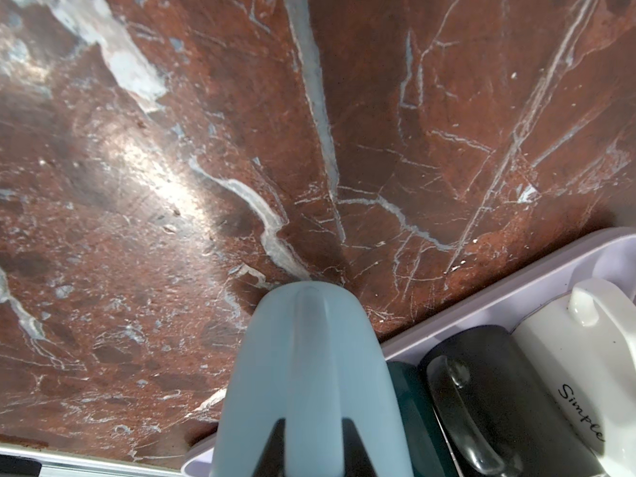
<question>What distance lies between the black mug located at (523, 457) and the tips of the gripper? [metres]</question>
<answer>Around 0.170 m</answer>
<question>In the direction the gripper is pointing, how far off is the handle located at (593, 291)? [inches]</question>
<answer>Around 4.2 in</answer>
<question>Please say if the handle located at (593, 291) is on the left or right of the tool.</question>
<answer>Right</answer>
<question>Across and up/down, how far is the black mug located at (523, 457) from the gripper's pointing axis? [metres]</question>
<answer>0.125 m right, then 0.099 m down</answer>
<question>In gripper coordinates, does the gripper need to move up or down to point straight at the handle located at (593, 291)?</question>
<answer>Down</answer>
